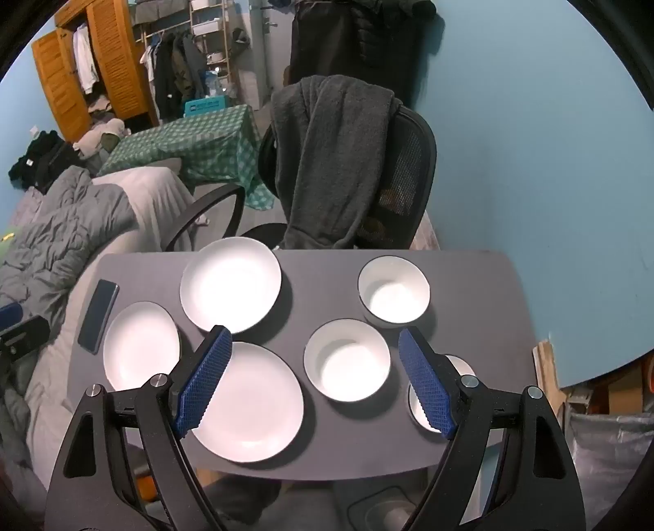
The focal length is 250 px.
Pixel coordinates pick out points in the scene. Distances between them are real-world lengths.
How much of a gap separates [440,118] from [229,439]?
3.061 feet

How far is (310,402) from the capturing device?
0.306m

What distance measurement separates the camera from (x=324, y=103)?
0.423m

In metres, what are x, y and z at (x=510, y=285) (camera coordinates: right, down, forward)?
(0.384, 0.041, 0.397)

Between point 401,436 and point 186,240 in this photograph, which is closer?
point 401,436

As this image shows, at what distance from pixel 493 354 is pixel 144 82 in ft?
8.126

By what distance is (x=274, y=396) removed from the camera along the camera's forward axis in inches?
11.80

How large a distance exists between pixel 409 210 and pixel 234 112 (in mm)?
1448

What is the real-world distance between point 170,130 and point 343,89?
1486 millimetres

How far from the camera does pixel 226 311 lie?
0.363m

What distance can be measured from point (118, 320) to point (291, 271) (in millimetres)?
319

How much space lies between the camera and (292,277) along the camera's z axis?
405 mm

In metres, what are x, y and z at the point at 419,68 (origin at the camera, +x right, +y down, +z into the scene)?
(0.372, -0.726, 0.664)

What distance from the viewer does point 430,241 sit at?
0.839 m

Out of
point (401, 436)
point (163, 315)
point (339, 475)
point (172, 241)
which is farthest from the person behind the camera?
point (172, 241)

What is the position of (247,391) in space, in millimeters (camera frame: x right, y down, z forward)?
(-97, 173, 304)

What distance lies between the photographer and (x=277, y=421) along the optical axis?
280 mm

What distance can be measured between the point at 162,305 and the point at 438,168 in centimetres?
83.5

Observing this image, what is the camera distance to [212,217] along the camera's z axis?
134.0 centimetres

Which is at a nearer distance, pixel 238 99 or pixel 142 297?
pixel 142 297

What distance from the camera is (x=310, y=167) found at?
535 millimetres

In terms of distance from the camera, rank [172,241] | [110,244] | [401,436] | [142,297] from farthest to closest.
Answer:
[110,244], [172,241], [142,297], [401,436]

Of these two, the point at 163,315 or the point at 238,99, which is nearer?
the point at 163,315
